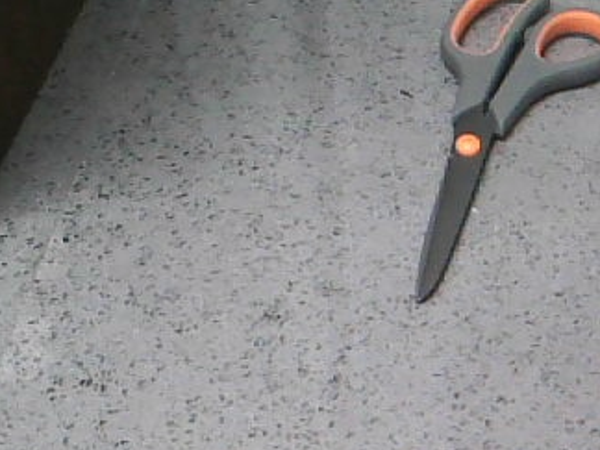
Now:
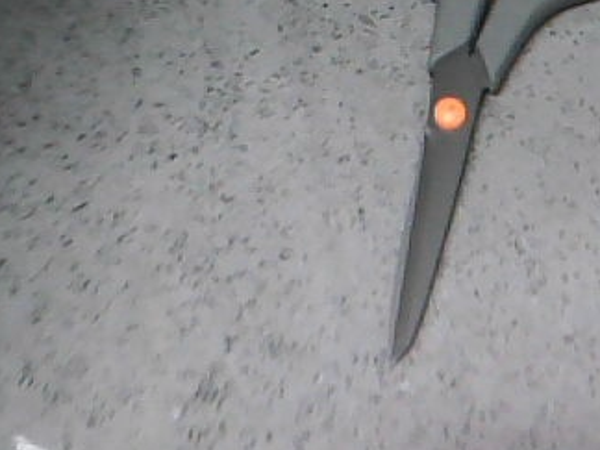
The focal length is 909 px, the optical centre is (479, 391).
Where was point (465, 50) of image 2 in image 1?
[480, 109]
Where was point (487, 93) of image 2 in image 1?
[497, 138]
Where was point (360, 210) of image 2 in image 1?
[396, 207]
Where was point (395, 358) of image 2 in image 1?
[420, 299]
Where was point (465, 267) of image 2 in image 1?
[477, 245]
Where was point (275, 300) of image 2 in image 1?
[327, 260]
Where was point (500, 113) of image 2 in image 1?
[506, 152]
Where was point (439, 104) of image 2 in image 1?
[460, 138]
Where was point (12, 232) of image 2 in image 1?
[130, 208]
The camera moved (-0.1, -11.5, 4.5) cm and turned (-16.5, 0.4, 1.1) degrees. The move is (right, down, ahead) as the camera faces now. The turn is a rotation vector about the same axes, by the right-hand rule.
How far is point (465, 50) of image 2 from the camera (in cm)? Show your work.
In image 1: (480, 109)
Lens distortion: small
With the camera's turn undone = (480, 109) rotated by (16.5, -0.4, -1.1) degrees = (464, -216)
Disparity in y = -216 - 50 = -266 px
Pixels from centre = -216 - 391 = -607 px
Depth = (focal length * move down - pixels from centre * move ahead) / disparity = (909 * (-11.5) - (-607) * 4.5) / (-266) = (-10453.5 - (-2731.5)) / (-266) = -7722 / (-266) = 29.0 cm
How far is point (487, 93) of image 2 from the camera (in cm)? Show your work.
In image 1: (497, 138)
Lens distortion: small
With the camera's turn undone = (497, 138) rotated by (16.5, -0.4, -1.1) degrees = (484, -178)
Disparity in y = -178 - 93 = -271 px
Pixels from centre = -178 - 391 = -569 px
Depth = (focal length * move down - pixels from centre * move ahead) / disparity = (909 * (-11.5) - (-569) * 4.5) / (-271) = (-10453.5 - (-2560.5)) / (-271) = -7893 / (-271) = 29.1 cm
